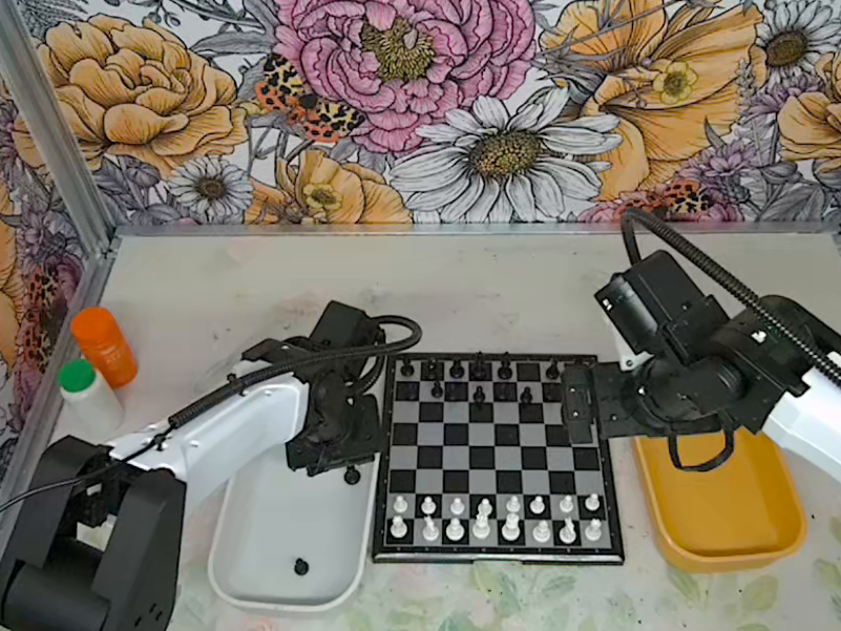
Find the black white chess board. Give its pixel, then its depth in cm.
(479, 457), 97.2 cm
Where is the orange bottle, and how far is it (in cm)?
(102, 339), 100.2 cm
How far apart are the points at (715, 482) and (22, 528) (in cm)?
73.0
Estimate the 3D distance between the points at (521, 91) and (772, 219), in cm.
50.0
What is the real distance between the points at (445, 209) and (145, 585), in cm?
87.6
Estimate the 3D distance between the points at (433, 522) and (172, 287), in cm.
55.2
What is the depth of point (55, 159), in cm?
114.2
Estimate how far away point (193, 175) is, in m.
1.21
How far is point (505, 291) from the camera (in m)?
1.17
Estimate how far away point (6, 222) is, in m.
1.03
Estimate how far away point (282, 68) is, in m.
1.07
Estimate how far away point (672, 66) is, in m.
1.08
